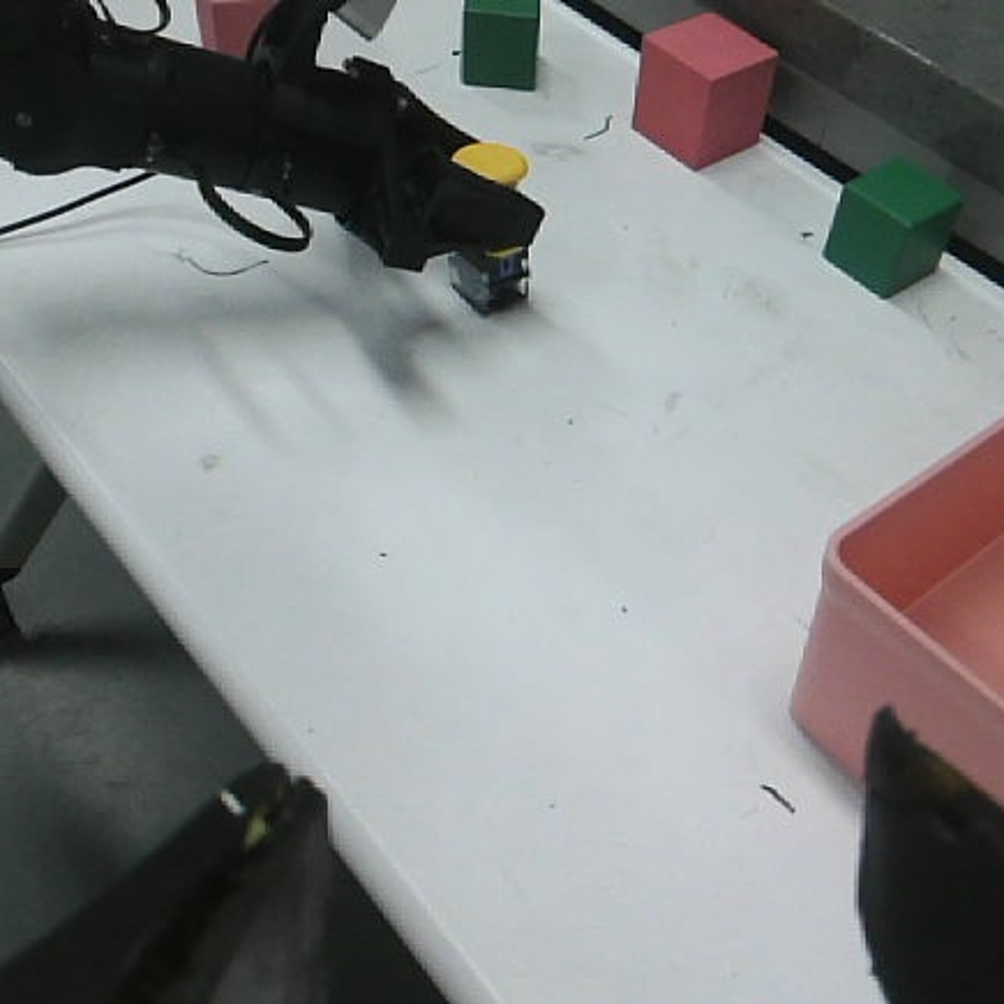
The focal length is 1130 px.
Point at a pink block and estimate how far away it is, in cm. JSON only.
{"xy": [707, 75], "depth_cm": 66.7}
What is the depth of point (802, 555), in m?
0.522
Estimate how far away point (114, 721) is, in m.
1.238
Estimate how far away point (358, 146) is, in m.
0.515
